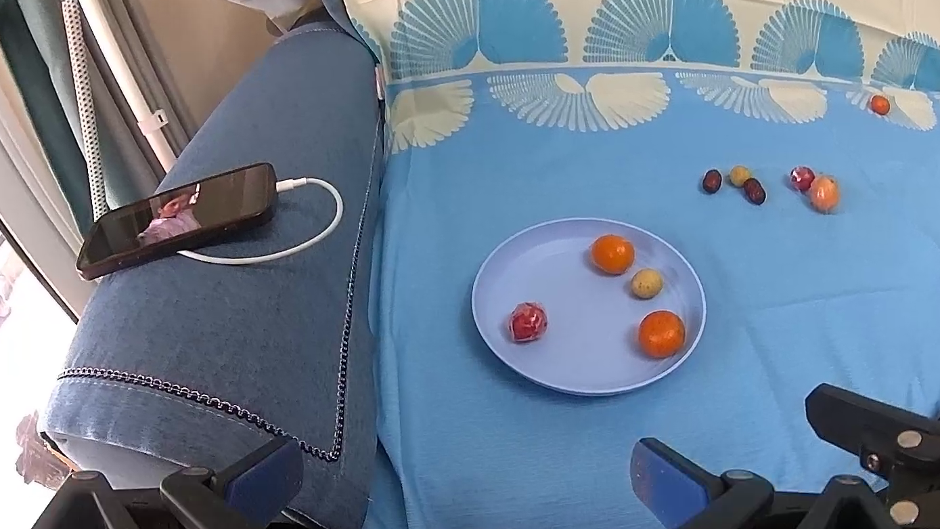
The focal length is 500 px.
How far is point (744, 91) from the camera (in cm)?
65.7
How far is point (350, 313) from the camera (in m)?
0.41
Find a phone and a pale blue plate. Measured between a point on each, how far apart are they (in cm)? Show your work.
Phone: at (175, 219), depth ≈ 31.5 cm
Pale blue plate: at (503, 301), depth ≈ 44.1 cm
Offset across the image ≈ 24.9 cm
Depth offset = 44.1 - 31.5 = 12.6 cm
Straight-line distance = √(offset across the image² + depth offset²) = √(24.9² + 12.6²) = 27.9 cm
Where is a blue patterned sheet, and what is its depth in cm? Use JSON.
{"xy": [551, 476], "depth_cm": 34.2}
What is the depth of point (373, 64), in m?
0.66
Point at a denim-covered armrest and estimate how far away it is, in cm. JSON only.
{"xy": [233, 301], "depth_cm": 29.3}
